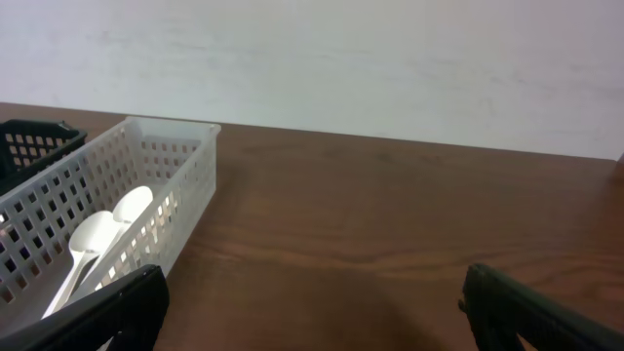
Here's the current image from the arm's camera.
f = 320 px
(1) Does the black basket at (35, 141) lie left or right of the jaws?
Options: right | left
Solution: left
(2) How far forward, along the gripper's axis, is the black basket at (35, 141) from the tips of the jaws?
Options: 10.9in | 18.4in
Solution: 10.9in
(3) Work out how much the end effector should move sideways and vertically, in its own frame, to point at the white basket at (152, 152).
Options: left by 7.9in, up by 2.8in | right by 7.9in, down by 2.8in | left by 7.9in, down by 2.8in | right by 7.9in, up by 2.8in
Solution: left by 7.9in, down by 2.8in
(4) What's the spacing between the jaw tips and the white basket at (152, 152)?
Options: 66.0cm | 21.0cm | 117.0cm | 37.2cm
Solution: 37.2cm
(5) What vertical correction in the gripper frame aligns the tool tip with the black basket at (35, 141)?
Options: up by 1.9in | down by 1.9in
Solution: down by 1.9in
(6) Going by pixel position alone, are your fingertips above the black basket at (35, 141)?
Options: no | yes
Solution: no
